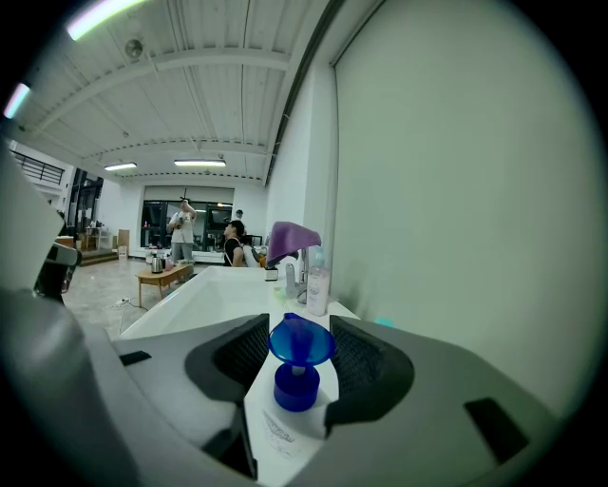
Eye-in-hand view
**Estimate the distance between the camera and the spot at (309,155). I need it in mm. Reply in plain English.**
From where the picture was taken, the spot at (309,155) is about 716 millimetres away.

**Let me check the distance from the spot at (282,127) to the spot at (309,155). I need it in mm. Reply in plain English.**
The Euclidean distance from the spot at (282,127) to the spot at (309,155) measures 1933 millimetres.

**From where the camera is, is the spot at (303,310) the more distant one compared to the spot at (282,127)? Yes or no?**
No

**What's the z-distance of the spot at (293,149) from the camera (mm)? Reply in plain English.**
The camera sees the spot at (293,149) at a depth of 1153 millimetres.

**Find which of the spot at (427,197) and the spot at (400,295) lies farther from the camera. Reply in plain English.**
Of the spot at (427,197) and the spot at (400,295), the more remote from the camera is the spot at (400,295).

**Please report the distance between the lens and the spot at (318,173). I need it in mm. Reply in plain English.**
Looking through the camera, the spot at (318,173) is about 734 millimetres away.

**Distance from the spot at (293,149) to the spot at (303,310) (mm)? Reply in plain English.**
In the real scene, the spot at (303,310) and the spot at (293,149) are separated by 1289 millimetres, point to point.

